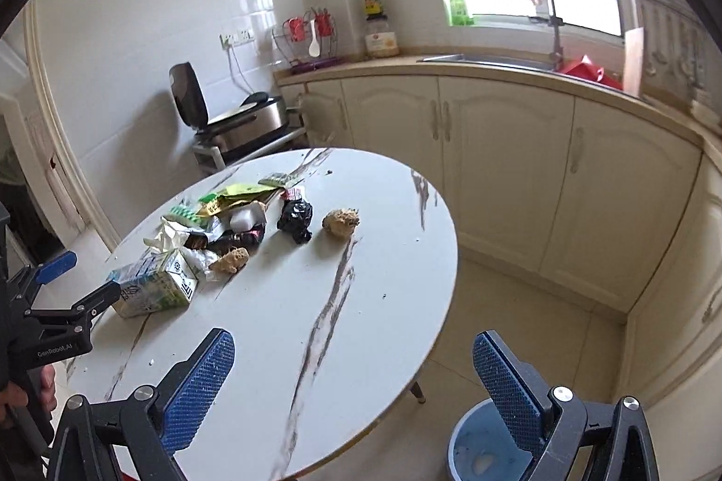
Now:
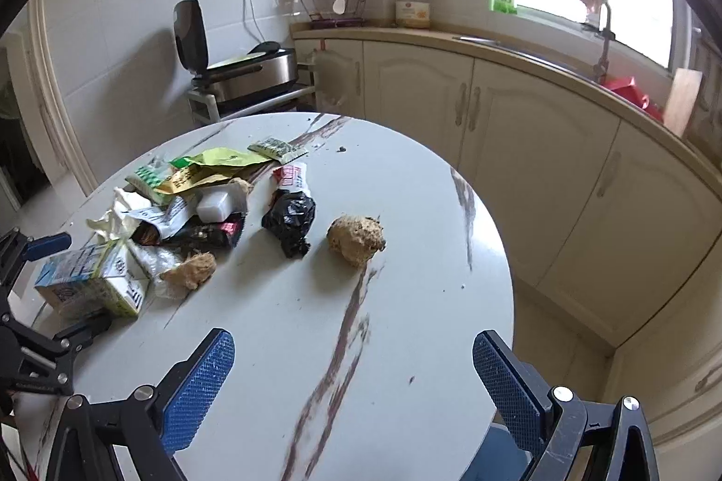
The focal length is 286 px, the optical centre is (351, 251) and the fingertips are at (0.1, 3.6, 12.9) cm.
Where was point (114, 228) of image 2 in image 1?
[166, 245]
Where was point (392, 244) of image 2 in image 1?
[368, 224]
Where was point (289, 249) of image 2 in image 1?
[298, 237]
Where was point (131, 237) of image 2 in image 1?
[184, 245]
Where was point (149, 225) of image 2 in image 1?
[197, 235]
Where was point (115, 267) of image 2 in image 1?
[174, 266]
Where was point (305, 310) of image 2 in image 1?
[311, 270]
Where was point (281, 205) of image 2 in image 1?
[289, 207]
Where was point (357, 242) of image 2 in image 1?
[340, 221]
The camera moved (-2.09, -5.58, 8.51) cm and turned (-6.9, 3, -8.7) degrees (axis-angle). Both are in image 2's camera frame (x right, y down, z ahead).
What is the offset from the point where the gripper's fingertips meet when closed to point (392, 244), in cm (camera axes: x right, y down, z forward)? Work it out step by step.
Match in image 1: (368, 224)
Lens distortion: small
Corrected for the turn = (368, 224) rotated by (6.9, -3, 8.7) degrees = (360, 191)
Shift in y = 191 - 244 = -53 px
Pixels from centre = 191 - 251 = -60 px
Depth = (focal length * move down - pixels from centre * move ahead) / shift = (286 * (-5.58) - (-60) * 8.51) / (-53) = (-1595.88 - (-510.6)) / (-53) = -1085.28 / (-53) = 20.5 cm
Right of the camera = (x - centre x) * depth / focal length = (392 - 351) * 20.5 / 286 = 2.9 cm
Down from the camera = (y - centre y) * depth / focal length = (244 - 251) * 20.5 / 286 = -0.5 cm
Offset = (right, down, depth) - fingertips = (2.9, -0.5, 20.5) - (0.1, 3.6, 12.9) = (2.8, -4.1, 7.6) cm
Would the fingertips close on that exact spot? no
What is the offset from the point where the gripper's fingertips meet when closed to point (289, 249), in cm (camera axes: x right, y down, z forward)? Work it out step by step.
Match in image 1: (298, 237)
Lens distortion: small
Corrected for the turn = (298, 237) rotated by (6.9, -3, 8.7) degrees = (287, 193)
Shift in y = 193 - 249 = -56 px
Pixels from centre = 193 - 251 = -58 px
Depth = (focal length * move down - pixels from centre * move ahead) / shift = (286 * (-5.58) - (-58) * 8.51) / (-56) = (-1595.88 - (-493.58)) / (-56) = -1102.3 / (-56) = 19.7 cm
Right of the camera = (x - centre x) * depth / focal length = (289 - 351) * 19.7 / 286 = -4.3 cm
Down from the camera = (y - centre y) * depth / focal length = (249 - 251) * 19.7 / 286 = -0.1 cm
Offset = (right, down, depth) - fingertips = (-4.3, -0.1, 19.7) - (0.1, 3.6, 12.9) = (-4.4, -3.7, 6.8) cm
Would the fingertips close on that exact spot? no
